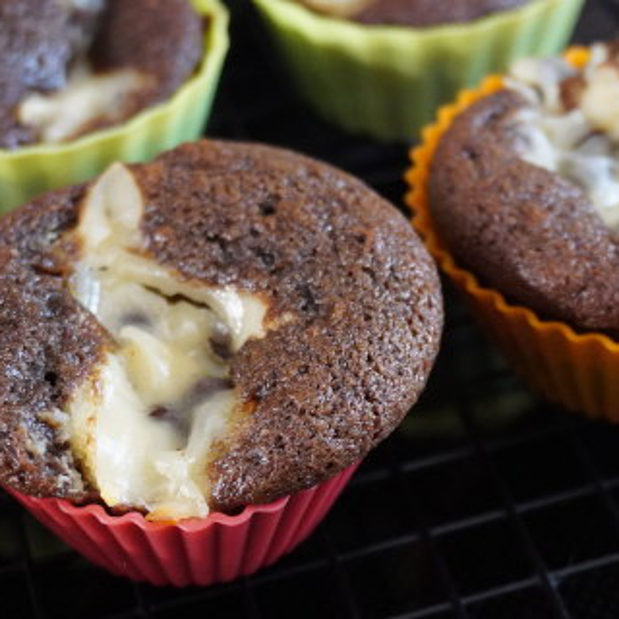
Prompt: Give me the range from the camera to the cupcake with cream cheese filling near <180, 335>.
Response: 22.9 cm

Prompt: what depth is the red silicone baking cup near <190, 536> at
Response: 21.7 cm

